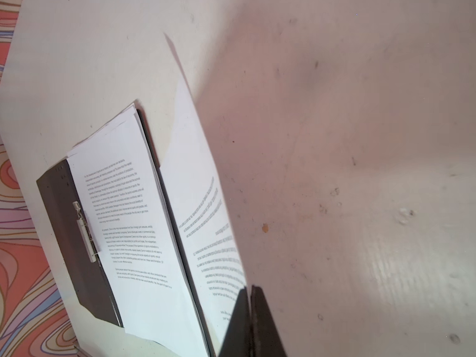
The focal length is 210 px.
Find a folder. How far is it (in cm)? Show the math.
Position in the image: (66, 220)
Endpoints: (50, 168), (101, 319)
Size in pixels = √((101 − 50)² + (319 − 168)²) = 159 px
Real size ≈ 31.7 cm
Depth = focal length × real size / size in pixels = 210 × 31.7 / 159 = 41.9 cm
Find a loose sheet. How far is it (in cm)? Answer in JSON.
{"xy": [199, 220], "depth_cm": 21.5}
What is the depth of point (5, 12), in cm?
38.4
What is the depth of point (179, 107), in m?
0.20
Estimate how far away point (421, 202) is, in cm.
11.4
